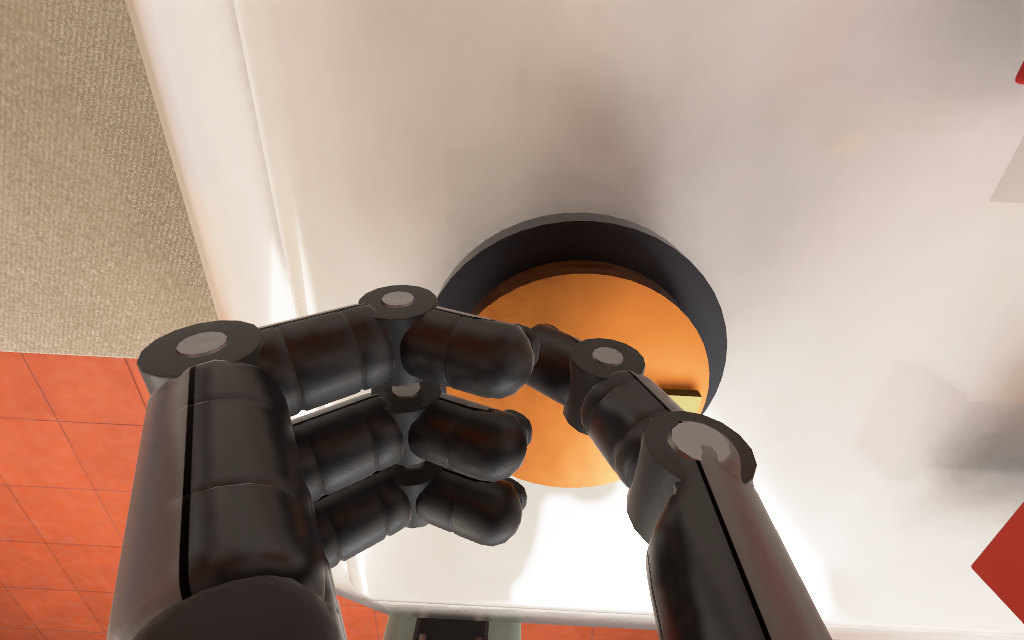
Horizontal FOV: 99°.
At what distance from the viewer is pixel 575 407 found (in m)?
0.116

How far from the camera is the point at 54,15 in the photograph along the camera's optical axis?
3.038 feet

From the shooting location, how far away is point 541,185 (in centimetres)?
20.1

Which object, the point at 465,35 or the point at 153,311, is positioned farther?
the point at 153,311

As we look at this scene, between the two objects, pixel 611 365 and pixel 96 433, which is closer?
pixel 611 365

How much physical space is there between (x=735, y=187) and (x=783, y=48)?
0.054 meters

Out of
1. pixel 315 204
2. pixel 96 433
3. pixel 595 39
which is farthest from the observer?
pixel 96 433

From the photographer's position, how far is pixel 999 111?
18.3cm

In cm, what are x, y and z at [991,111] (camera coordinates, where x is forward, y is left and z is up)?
(18.3, -19.8, 8.6)

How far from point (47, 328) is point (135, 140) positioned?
68.4 cm

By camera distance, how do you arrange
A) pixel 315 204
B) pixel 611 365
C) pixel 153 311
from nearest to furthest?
pixel 611 365, pixel 315 204, pixel 153 311

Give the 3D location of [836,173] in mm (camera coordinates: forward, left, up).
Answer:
(196, -144, 65)

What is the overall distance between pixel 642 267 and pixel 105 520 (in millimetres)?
2356

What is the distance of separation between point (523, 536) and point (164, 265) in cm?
130.9

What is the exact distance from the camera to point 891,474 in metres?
0.276

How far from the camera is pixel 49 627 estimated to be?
205.0 cm

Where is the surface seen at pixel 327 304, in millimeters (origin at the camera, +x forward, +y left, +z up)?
(232, 97, 8)

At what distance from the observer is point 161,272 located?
1188mm

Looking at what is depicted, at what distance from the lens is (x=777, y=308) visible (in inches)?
8.91

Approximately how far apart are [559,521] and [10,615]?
3119mm

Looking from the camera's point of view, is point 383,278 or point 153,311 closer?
point 383,278

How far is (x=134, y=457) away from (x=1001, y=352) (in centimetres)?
209.4

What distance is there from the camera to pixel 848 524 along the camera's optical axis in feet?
0.976
